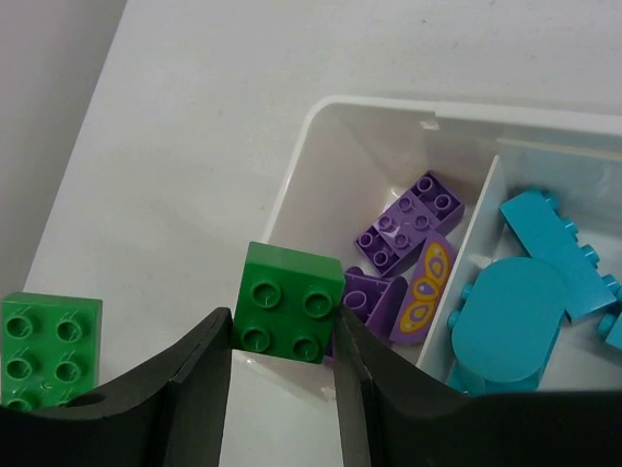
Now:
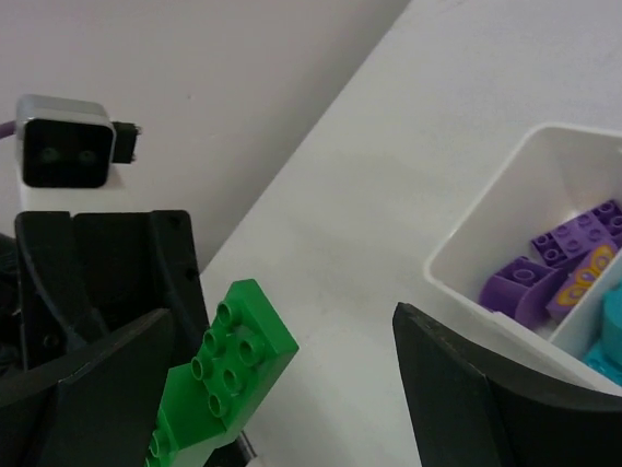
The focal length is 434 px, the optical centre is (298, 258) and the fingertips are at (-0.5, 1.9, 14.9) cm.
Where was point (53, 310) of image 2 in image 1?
out of view
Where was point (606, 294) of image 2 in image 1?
[451, 318]
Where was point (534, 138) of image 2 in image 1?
[319, 117]
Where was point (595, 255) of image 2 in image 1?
[427, 257]
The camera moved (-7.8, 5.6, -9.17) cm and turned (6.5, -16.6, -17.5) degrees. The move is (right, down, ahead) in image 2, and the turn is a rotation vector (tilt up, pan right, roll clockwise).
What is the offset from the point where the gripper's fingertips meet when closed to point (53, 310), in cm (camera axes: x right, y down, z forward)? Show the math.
Same point in image 1: out of view, so can't triangulate
Estimated depth: about 18.3 cm
Right of the camera: about -10.5 cm
Down from the camera: about 2.2 cm
From the fingertips = (right, down, depth) - fingertips = (-10.5, 2.2, 18.3) - (-0.5, 1.9, 14.9) = (-10.0, 0.3, 3.4) cm
Between the fingers? no
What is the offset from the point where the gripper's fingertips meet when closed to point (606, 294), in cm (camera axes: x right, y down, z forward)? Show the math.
Same point in image 1: (451, 318)
Lens distortion: small
Without the rotation = (451, 318) rotated by (-6.5, 16.6, 17.5) degrees = (579, 456)
Disparity in y = 456 - 294 = 162 px
Pixels from centre = 456 - 258 = 198 px
Depth = (focal length * move down - pixels from centre * move ahead) / disparity = (434 * 5.6 - 198 * (-9.17)) / 162 = (2430.4 - (-1815.66)) / 162 = 4246.06 / 162 = 26.2 cm
Right of the camera: about 18.9 cm
Down from the camera: about 2.2 cm
From the fingertips = (right, down, depth) - fingertips = (18.9, 2.2, 26.2) - (-0.5, 1.9, 14.9) = (19.4, 0.3, 11.3) cm
Between the fingers? no
